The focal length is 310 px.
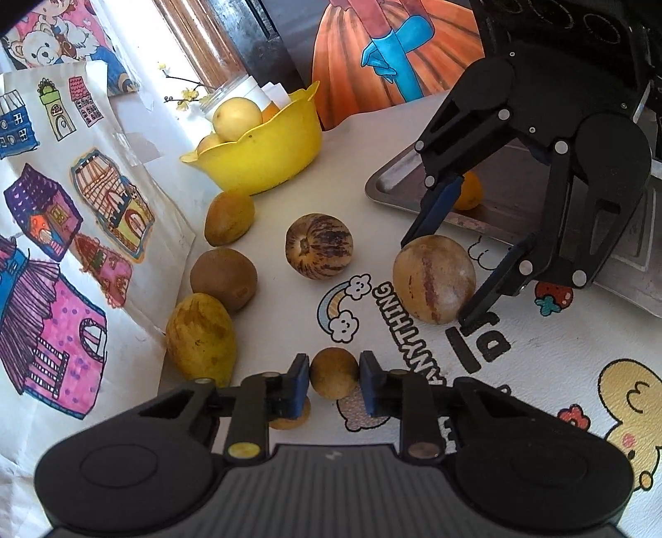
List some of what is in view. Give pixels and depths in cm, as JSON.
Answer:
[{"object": "small round brown fruit", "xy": [333, 371], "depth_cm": 15.2}]

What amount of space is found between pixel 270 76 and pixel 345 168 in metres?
0.460

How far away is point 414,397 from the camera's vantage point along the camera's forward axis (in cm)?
8.8

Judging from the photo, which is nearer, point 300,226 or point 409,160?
point 300,226

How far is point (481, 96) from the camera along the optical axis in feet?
0.455

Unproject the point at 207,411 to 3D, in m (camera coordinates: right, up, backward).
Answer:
(-0.038, -0.038, -0.082)

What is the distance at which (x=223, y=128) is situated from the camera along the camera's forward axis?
0.290 metres

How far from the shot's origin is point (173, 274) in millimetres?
255

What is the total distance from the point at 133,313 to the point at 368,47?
79.8 cm

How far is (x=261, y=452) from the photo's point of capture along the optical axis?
58mm

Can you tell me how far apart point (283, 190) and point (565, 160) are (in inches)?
13.30

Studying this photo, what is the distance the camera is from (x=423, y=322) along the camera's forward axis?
176mm

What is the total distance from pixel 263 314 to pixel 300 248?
6.2 cm

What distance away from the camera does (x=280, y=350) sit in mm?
205

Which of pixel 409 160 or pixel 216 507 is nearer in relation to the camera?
pixel 216 507

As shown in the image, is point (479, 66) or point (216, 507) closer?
point (216, 507)

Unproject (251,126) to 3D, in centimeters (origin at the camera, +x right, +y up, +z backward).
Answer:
(-9.1, 17.9, -30.1)

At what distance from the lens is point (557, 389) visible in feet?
0.376
